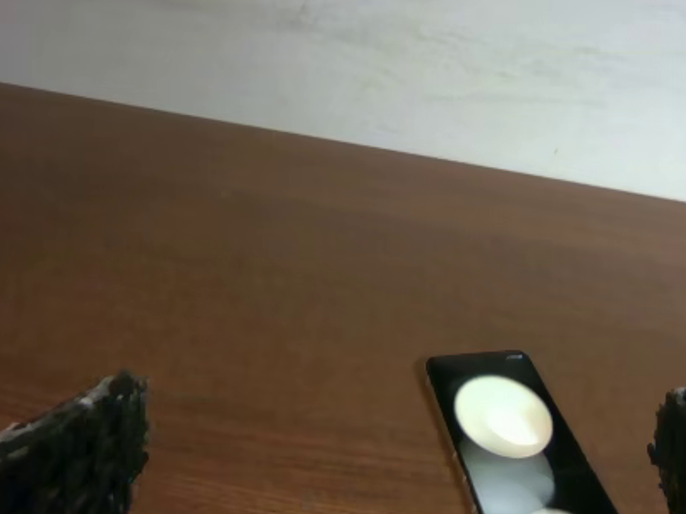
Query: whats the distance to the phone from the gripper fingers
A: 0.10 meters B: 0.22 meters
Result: B
